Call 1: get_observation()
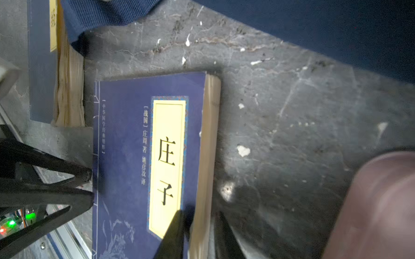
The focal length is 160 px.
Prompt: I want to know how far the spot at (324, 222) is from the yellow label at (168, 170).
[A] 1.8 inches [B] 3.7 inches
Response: [B] 3.7 inches

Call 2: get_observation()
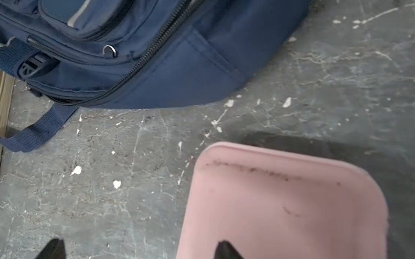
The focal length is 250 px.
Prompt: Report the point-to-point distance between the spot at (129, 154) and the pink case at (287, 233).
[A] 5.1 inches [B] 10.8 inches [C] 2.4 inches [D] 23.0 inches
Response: [A] 5.1 inches

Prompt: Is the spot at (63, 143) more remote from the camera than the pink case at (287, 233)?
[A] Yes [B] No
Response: [A] Yes

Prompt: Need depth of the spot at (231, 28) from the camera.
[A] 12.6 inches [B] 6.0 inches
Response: [B] 6.0 inches

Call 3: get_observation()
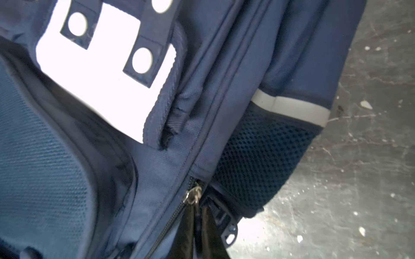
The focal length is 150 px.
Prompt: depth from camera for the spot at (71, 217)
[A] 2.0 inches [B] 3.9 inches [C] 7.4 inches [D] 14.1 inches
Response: [B] 3.9 inches

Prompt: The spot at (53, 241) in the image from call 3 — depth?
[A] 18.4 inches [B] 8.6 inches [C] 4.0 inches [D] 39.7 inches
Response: [C] 4.0 inches

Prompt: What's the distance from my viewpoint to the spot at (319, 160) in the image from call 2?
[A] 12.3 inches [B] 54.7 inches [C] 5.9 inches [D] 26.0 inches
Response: [C] 5.9 inches

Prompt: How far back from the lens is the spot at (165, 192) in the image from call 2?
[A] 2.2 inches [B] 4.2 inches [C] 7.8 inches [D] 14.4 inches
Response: [C] 7.8 inches

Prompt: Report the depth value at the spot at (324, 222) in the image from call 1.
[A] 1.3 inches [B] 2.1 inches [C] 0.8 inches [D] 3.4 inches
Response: [D] 3.4 inches

